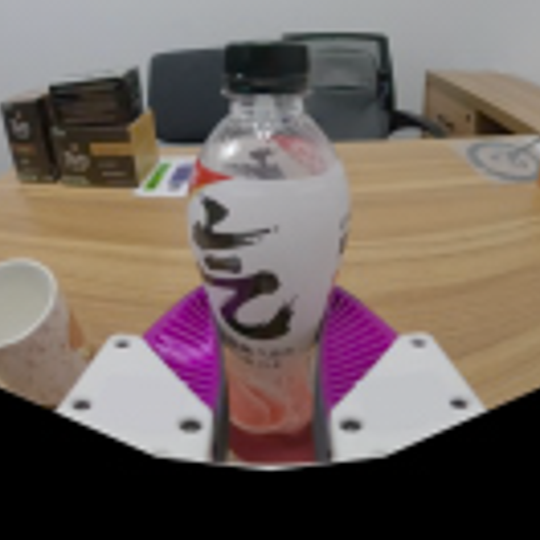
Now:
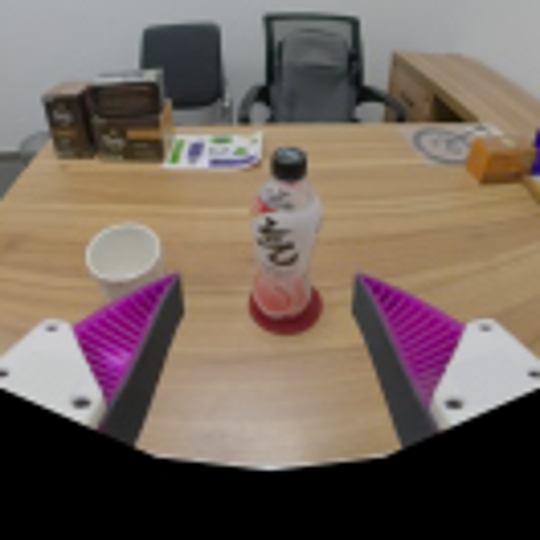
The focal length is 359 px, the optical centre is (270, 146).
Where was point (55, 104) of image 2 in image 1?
[13, 112]
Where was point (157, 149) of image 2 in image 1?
[128, 169]
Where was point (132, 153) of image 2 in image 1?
[99, 175]
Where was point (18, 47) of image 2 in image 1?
[23, 77]
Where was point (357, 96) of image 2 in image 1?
[390, 122]
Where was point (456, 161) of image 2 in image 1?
[524, 177]
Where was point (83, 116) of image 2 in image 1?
[43, 127]
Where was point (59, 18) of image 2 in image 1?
[65, 47]
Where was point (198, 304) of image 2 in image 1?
hidden
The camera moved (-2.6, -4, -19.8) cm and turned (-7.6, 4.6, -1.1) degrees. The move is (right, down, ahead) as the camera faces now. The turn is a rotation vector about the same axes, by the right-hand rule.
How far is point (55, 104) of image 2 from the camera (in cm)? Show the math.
In image 1: (13, 112)
Lens distortion: too large to triangulate
Depth ~ 62.7 cm
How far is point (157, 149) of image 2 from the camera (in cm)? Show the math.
In image 1: (128, 169)
Lens distortion: too large to triangulate
Depth ~ 67.5 cm
